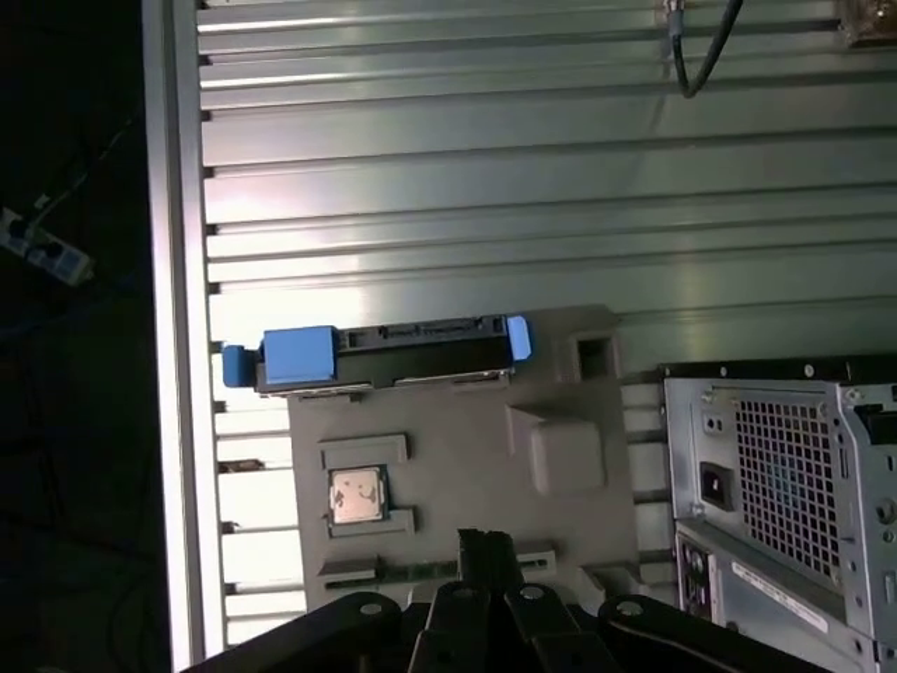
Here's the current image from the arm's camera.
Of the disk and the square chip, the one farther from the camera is the square chip.
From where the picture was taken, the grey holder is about 36.0 cm away.
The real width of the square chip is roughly 3.6 cm.
